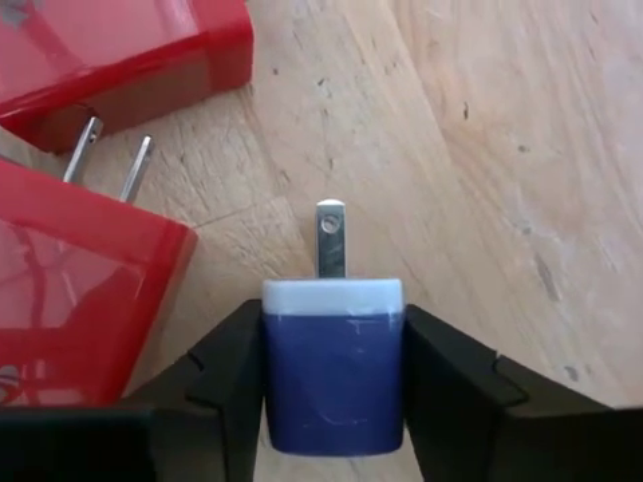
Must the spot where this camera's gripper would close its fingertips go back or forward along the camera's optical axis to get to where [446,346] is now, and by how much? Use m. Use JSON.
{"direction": "back", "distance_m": 0.031}

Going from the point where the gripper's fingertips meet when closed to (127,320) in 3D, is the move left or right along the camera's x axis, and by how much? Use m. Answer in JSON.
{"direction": "left", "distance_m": 0.038}

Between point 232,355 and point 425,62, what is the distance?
9.3 centimetres

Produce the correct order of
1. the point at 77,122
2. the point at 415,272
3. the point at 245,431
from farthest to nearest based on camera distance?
1. the point at 415,272
2. the point at 77,122
3. the point at 245,431

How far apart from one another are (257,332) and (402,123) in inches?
2.70

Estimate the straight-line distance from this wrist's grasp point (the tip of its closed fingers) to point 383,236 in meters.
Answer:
0.026

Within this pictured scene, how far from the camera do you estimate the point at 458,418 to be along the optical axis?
2.77 inches

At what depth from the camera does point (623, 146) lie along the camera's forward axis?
129 mm

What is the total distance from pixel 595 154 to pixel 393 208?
6.0 centimetres

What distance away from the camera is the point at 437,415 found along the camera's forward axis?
7.8cm

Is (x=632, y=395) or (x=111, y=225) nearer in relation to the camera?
(x=111, y=225)

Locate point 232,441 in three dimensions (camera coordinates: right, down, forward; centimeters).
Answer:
(-1.4, 3.0, 6.5)

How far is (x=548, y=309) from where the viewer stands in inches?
4.78

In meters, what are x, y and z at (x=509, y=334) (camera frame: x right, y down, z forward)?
(0.050, 0.025, 0.119)

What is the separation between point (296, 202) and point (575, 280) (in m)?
0.079

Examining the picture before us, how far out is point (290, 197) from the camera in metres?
0.111

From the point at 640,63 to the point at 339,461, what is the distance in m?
0.139

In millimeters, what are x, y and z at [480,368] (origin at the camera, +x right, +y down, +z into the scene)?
(25, 20, 70)

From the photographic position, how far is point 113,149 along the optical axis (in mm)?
105

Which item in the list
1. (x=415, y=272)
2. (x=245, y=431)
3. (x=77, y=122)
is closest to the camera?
(x=245, y=431)

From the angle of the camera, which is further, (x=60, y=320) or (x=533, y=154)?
(x=533, y=154)

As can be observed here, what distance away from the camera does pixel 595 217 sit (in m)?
0.126

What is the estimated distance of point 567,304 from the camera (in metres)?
0.122

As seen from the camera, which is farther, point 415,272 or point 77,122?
point 415,272

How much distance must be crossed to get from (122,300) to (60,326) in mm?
12

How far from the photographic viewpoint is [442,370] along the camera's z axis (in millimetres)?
74

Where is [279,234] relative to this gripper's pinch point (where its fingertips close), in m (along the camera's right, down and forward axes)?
(-0.012, -0.021, 0.000)
